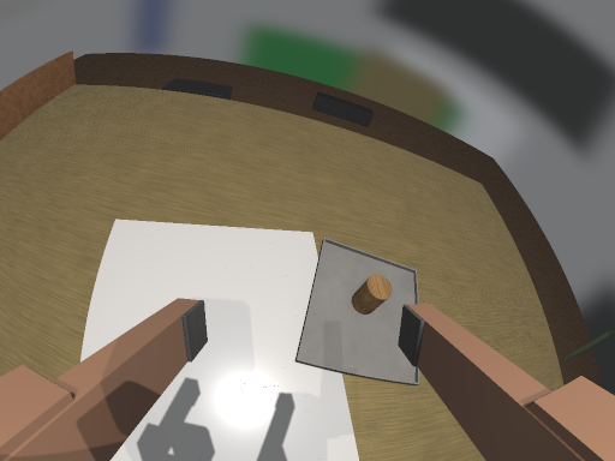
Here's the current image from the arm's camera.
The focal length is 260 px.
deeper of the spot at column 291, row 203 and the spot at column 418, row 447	the spot at column 291, row 203
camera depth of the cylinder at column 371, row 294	376 millimetres
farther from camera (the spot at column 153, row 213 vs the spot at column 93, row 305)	the spot at column 153, row 213
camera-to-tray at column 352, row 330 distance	391 millimetres
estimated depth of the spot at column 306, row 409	296 millimetres
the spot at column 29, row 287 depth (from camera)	250 millimetres
